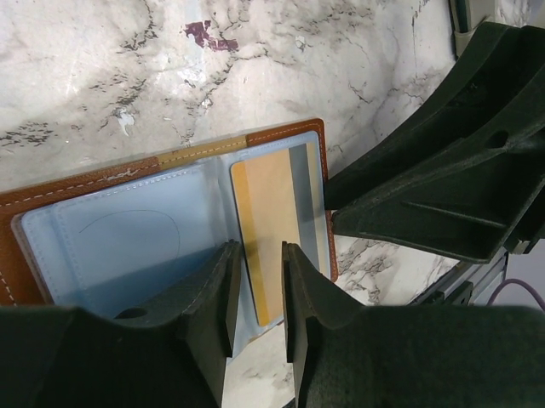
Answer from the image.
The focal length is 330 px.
**Question:** Checking: how far is the surface at (148,121) from my camera right now?
**Answer:** 12.3 centimetres.

**Question:** Checking: how far is the surface at (391,149) from my camera right now?
**Answer:** 17.7 centimetres.

**Question:** Checking: how far is the surface at (214,230) from my camera right now?
**Answer:** 13.9 centimetres.

**Question:** Checking: how far is the surface at (67,266) from my camera right now?
**Answer:** 10.0 centimetres.

